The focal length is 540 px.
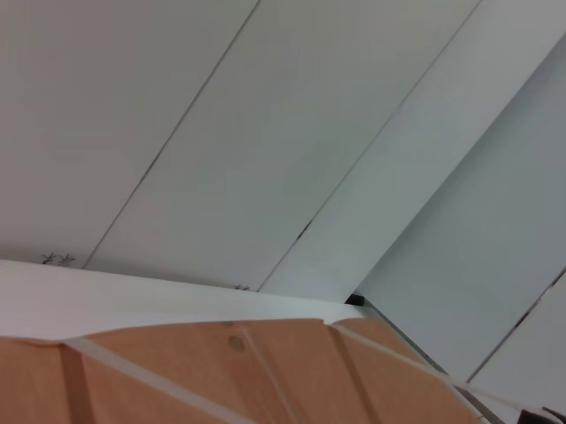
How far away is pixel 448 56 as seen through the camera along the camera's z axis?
32.70 inches

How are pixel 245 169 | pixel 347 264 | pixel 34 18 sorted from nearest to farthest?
pixel 34 18
pixel 245 169
pixel 347 264

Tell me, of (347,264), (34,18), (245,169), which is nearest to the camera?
(34,18)

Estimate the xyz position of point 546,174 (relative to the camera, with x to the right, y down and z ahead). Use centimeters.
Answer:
(41.8, -6.2, 84.6)

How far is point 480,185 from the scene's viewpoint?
916 millimetres

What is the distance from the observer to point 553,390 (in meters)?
0.789

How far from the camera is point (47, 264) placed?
69.3 centimetres

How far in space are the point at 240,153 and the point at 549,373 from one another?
554mm

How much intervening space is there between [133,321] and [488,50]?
0.672m

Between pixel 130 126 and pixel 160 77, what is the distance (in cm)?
6.9

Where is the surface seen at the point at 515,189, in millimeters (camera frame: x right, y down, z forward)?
(384, -40, 877)

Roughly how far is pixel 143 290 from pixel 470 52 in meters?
0.612

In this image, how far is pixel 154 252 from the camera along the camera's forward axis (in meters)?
0.787

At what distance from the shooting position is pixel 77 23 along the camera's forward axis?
1.743 ft

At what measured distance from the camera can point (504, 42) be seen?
864mm

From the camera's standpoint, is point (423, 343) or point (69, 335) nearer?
point (69, 335)

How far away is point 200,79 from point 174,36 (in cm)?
6.4

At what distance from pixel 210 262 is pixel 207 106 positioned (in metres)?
0.293

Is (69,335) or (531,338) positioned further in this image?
(531,338)

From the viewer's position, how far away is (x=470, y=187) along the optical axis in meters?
0.930

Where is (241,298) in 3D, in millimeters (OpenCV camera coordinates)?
(-62, 147, 941)

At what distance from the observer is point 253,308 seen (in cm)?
92.9

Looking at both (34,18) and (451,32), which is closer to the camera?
(34,18)
